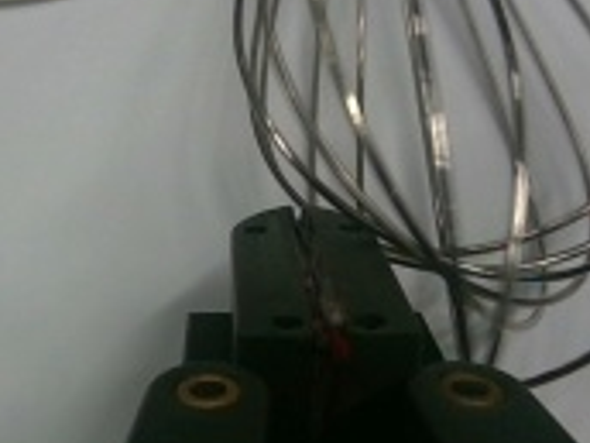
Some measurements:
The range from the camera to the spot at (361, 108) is 0.146 m.
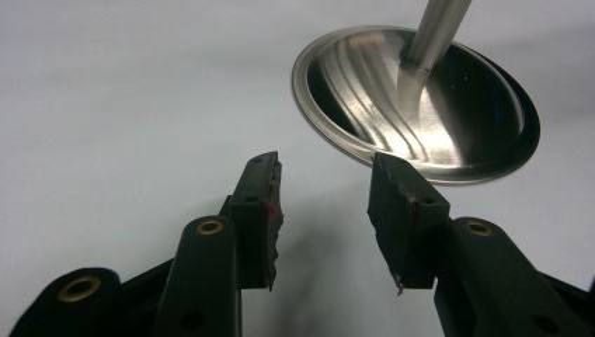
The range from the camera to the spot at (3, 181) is 0.129 m.
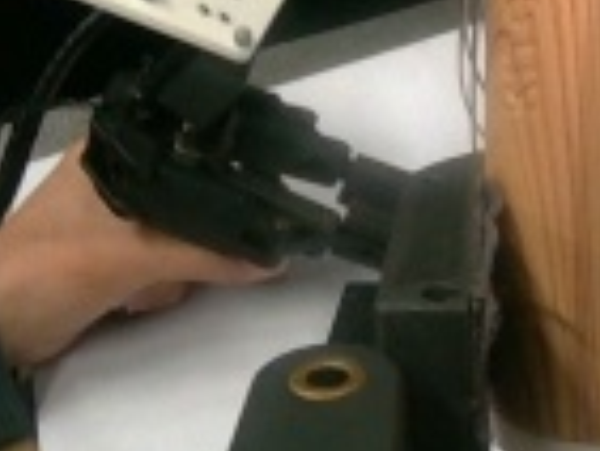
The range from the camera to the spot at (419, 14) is 1.483 m.
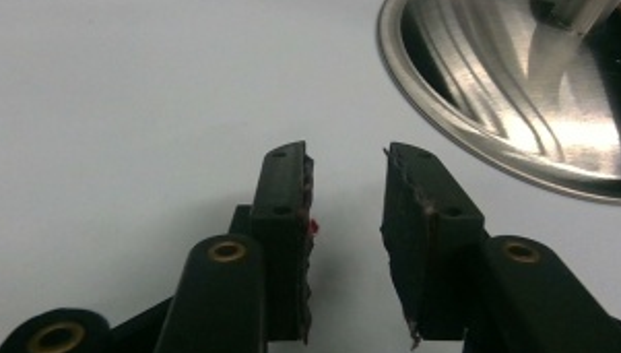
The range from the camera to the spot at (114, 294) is 0.113 m.
